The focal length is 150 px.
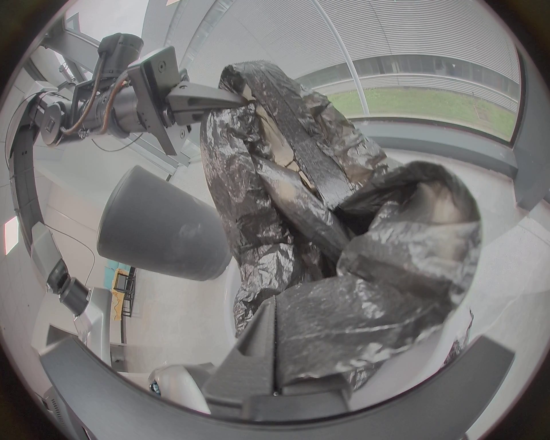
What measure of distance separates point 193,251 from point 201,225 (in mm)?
88

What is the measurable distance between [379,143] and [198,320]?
964 mm

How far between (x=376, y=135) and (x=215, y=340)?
2.844 feet

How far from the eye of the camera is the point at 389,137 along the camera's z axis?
0.300 metres

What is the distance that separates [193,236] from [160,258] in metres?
0.122

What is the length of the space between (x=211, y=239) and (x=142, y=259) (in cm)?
23.2

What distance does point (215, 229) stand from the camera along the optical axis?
501 mm

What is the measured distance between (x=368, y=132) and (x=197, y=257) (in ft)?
2.157

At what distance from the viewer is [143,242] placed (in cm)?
33.1

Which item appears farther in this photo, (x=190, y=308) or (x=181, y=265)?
(x=190, y=308)

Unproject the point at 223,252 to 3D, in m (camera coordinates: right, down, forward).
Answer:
(-0.187, 0.118, 0.524)

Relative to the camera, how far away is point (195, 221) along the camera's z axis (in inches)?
17.56

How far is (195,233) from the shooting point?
1.440ft

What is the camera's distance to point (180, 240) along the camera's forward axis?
403mm

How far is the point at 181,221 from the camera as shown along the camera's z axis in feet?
1.332

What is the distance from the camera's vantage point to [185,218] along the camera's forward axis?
41.9 centimetres

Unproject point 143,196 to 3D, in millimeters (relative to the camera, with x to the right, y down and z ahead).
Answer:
(-361, -68, 325)

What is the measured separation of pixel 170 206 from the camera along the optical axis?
0.387 meters

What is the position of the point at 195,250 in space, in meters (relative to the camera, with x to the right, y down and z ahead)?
(-0.256, 0.098, 0.443)
